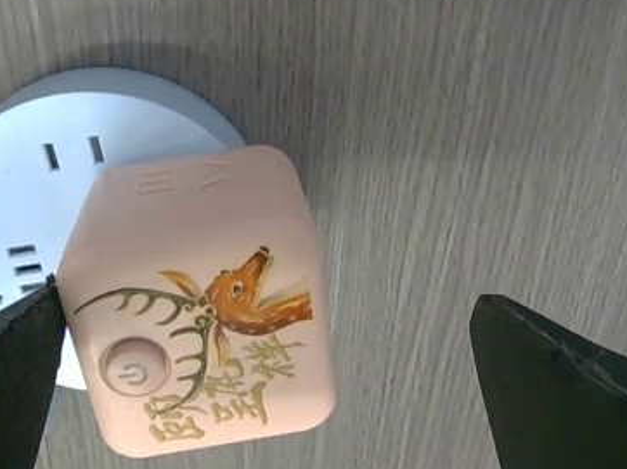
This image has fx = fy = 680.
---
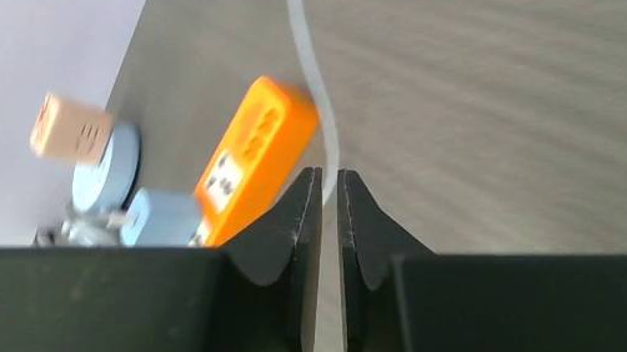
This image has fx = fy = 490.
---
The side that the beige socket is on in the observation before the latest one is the left.
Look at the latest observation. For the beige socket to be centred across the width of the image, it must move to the right.
